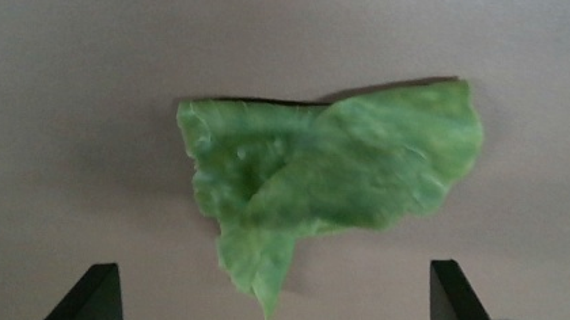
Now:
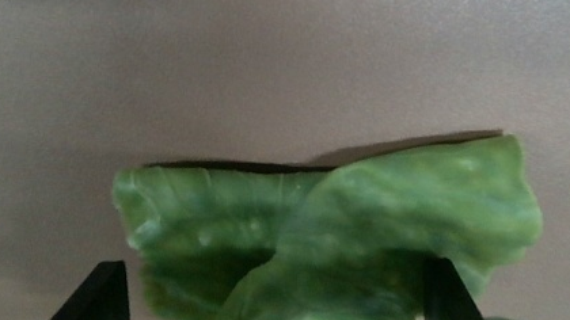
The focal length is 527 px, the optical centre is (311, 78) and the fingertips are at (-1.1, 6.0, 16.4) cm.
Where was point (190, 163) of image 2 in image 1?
[230, 98]
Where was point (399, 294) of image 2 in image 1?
[384, 198]
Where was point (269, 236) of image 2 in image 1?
[288, 152]
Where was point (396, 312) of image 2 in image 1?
[383, 212]
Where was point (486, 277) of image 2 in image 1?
[446, 187]
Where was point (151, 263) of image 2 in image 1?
[203, 169]
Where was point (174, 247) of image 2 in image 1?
[219, 158]
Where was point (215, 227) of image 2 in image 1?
[248, 144]
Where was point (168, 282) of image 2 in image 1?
[215, 185]
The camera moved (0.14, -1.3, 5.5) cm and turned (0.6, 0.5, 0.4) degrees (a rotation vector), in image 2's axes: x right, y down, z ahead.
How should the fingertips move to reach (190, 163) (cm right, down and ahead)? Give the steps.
In image 1: (230, 98)
Lens distortion: small
Without the rotation = (230, 98) rotated by (-0.6, -0.5, -0.4) degrees = (225, 104)
Disparity in y = 104 - 163 = -59 px
Pixels from centre = 104 - 78 = 26 px
Depth = (focal length * move down - pixels from centre * move ahead) / disparity = (527 * (-1.3) - 26 * 5.5) / (-59) = (-685.1 - 143) / (-59) = -828.1 / (-59) = 14.0 cm
Right of the camera = (x - centre x) * depth / focal length = (190 - 311) * 14.0 / 527 = -3.2 cm
Down from the camera = (y - centre y) * depth / focal length = (163 - 78) * 14.0 / 527 = 2.3 cm
Offset = (right, down, depth) - fingertips = (-3.2, 2.3, 14.0) - (-1.1, 6.0, 16.4) = (-2.1, -3.7, -2.4) cm
Between the fingers? no
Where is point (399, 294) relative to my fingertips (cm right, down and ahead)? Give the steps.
In image 1: (384, 198)
Lens distortion: small
Without the rotation = (384, 198) rotated by (-0.6, -0.5, -0.4) degrees = (380, 203)
Disparity in y = 203 - 294 = -91 px
Pixels from centre = 203 - 78 = 125 px
Depth = (focal length * move down - pixels from centre * move ahead) / disparity = (527 * (-1.3) - 125 * 5.5) / (-91) = (-685.1 - 687.5) / (-91) = -1372.6 / (-91) = 15.1 cm
Right of the camera = (x - centre x) * depth / focal length = (399 - 311) * 15.1 / 527 = 2.5 cm
Down from the camera = (y - centre y) * depth / focal length = (294 - 78) * 15.1 / 527 = 6.2 cm
Offset = (right, down, depth) - fingertips = (2.5, 6.2, 15.1) - (-1.1, 6.0, 16.4) = (3.6, 0.2, -1.3) cm
Between the fingers? maybe
